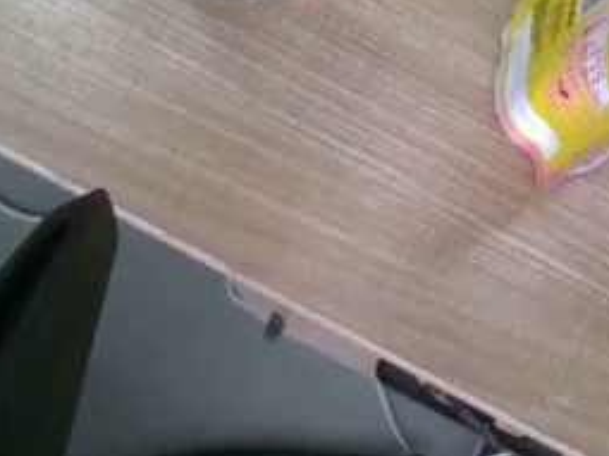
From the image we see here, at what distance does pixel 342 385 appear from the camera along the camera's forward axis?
41.92 inches

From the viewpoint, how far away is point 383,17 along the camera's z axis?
333 millimetres

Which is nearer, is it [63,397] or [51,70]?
[63,397]

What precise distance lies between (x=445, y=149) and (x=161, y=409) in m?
0.821

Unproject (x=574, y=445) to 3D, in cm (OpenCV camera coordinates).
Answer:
(10.9, 8.8, 30.7)

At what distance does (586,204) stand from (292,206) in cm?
12.3

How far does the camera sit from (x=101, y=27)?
33.0cm

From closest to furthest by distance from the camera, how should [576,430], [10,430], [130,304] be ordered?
[10,430] < [576,430] < [130,304]

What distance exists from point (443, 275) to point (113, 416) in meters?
0.836

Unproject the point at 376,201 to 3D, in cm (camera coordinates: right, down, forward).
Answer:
(3.0, -1.0, 32.1)

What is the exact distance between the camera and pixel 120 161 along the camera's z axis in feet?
1.055

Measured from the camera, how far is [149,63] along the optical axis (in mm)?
328

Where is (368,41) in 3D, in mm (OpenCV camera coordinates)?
(28, -78, 332)

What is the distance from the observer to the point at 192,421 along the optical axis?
1.056m

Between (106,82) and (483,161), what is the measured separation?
0.159m

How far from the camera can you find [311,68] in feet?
1.080

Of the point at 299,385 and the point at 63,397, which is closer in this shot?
the point at 63,397

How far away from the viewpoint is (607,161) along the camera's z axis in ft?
1.068

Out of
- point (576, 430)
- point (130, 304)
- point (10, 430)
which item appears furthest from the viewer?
point (130, 304)

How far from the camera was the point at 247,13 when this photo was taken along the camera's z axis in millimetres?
332

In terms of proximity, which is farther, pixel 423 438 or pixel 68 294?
pixel 423 438

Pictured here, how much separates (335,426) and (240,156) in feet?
2.615

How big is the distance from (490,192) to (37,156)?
185mm
